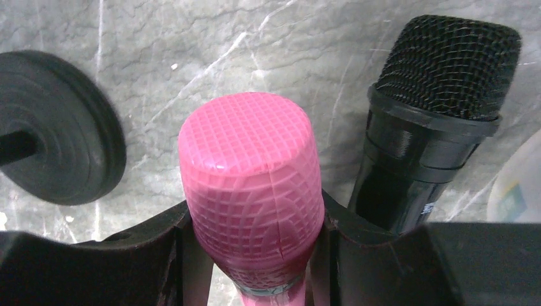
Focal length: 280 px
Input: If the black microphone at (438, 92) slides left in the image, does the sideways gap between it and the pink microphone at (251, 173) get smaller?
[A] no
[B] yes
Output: [B]
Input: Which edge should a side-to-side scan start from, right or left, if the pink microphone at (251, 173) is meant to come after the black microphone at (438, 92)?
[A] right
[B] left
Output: [A]
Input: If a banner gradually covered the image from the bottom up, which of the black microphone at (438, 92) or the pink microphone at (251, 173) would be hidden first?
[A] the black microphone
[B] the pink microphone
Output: [B]
